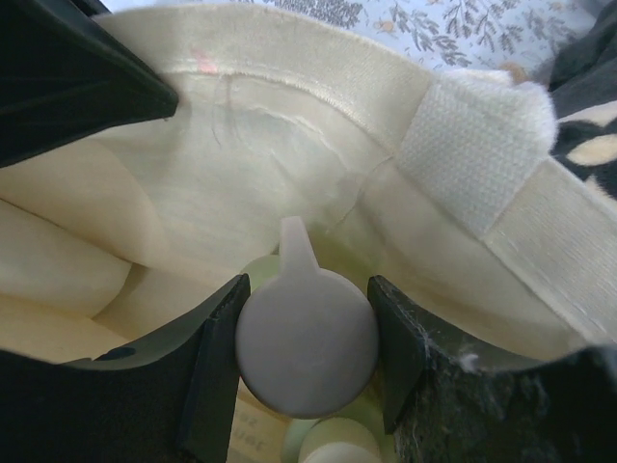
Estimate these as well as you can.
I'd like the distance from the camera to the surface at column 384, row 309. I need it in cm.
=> 11.9
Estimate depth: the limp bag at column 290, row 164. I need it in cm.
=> 18.0
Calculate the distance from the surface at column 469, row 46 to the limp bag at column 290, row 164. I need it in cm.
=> 32.3
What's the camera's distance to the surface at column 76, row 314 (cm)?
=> 32.1
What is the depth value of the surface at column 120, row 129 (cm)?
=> 18.5
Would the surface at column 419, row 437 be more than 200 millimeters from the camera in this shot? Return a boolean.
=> False
